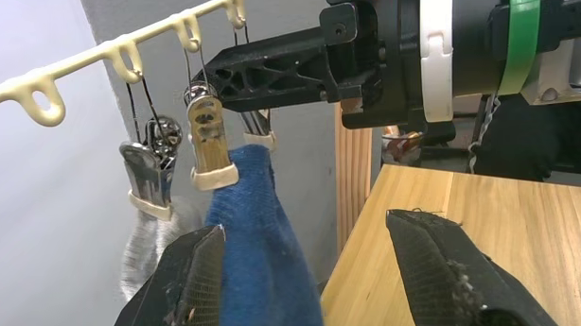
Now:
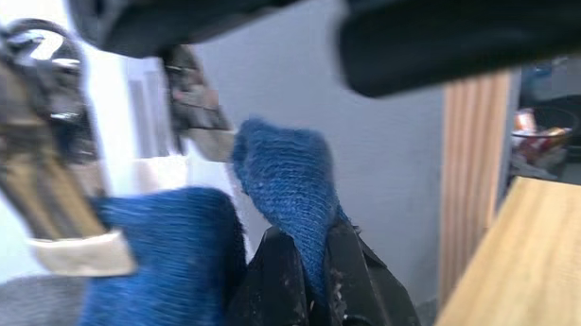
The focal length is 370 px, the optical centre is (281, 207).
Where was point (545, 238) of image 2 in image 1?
[401, 200]
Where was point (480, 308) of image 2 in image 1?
[366, 244]
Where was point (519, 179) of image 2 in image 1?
[385, 165]
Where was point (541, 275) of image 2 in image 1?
hidden
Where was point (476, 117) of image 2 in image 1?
hidden
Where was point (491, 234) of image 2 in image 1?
[369, 201]
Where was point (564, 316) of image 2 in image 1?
hidden
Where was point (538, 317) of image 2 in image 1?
hidden
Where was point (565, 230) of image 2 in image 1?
[412, 194]
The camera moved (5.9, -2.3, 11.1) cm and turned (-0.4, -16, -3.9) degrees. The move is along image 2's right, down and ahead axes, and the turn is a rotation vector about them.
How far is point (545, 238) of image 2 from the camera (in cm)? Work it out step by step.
Match in image 1: (401, 200)
Lens distortion: small
With the camera's turn undone = (401, 200) rotated by (0.4, 16, 3.9) degrees = (531, 209)
Disparity in y = 209 − 238 = -29 px
Pixels from centre = 209 − 207 = 2 px
Depth = (focal length × move down − pixels from centre × move ahead) / disparity = (370 × (-2.3) − 2 × 11.1) / (-29) = (-851 − 22.2) / (-29) = -873.2 / (-29) = 30.1 cm
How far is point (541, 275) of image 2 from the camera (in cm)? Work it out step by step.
Match in image 1: hidden, so can't triangulate
Estimated depth ≈ 27.2 cm
